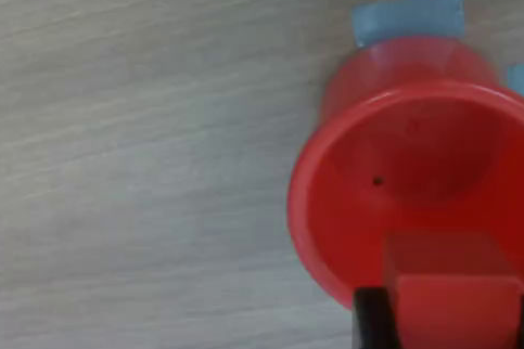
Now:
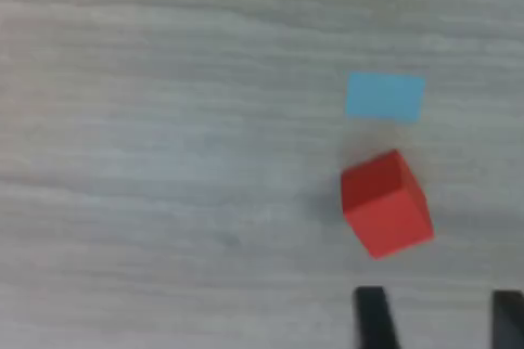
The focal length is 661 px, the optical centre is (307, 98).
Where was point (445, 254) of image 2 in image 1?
out of view
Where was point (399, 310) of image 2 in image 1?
out of view
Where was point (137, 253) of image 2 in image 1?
out of view
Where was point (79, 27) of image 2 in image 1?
out of view
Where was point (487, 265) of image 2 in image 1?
out of view
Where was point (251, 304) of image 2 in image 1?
out of view
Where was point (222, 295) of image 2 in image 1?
out of view
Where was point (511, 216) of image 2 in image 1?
out of view
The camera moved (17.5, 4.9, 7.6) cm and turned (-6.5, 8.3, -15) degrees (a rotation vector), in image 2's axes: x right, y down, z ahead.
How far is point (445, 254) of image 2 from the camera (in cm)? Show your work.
Same point in image 1: out of view, so can't triangulate
Depth by eye ~ 27.6 cm
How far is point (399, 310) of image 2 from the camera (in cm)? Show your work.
Same point in image 1: out of view, so can't triangulate
Depth by eye ~ 29.3 cm
